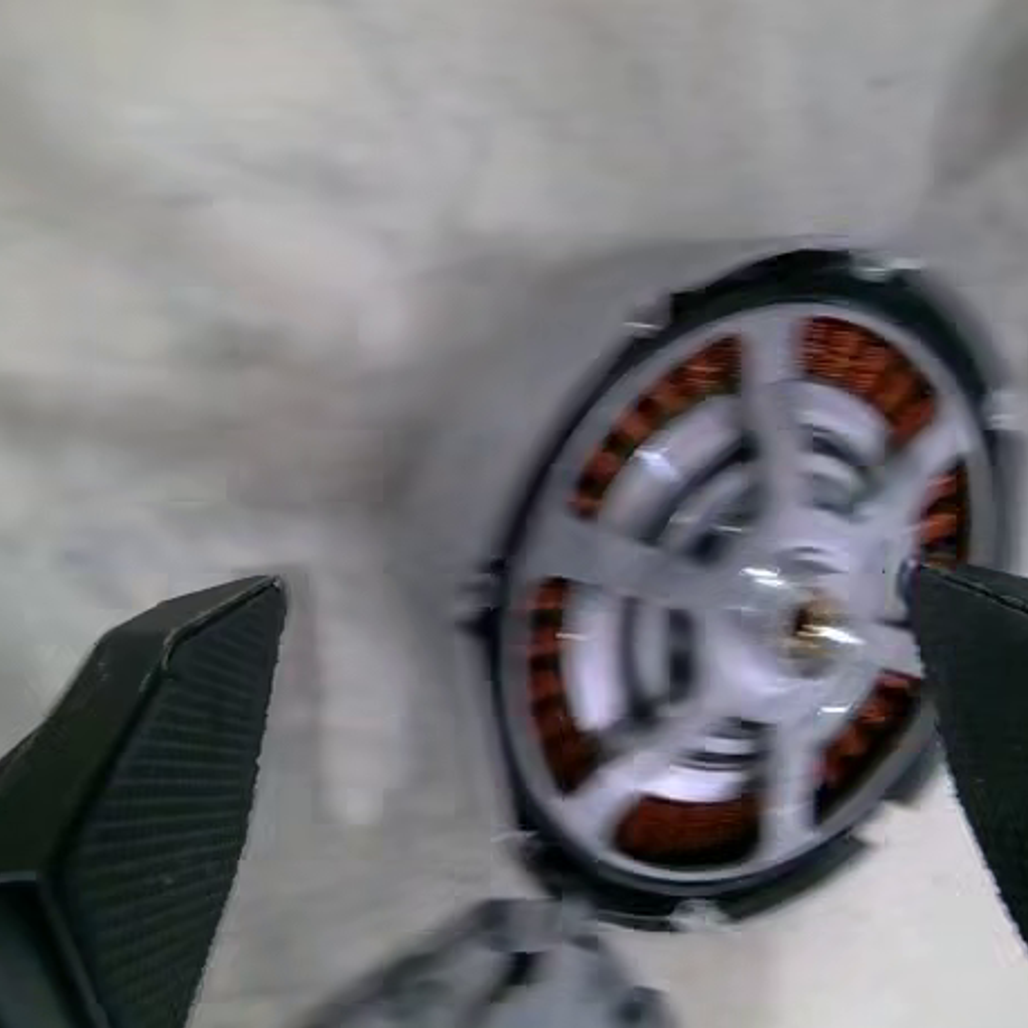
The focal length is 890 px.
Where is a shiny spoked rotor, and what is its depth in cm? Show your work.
Location: (708, 661)
Edge pixels: (643, 884), (832, 302)
Span in pixels = √((832 − 643)² + (884 − 302)²) = 612 px
Actual span ≈ 8.3 cm
Distance from the camera = focal length × actual span ÷ span in pixels = 890 × 8.3 ÷ 612 = 12.1 cm
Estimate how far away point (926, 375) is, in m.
0.126
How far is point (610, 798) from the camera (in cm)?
11.6
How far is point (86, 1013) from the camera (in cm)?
6.0
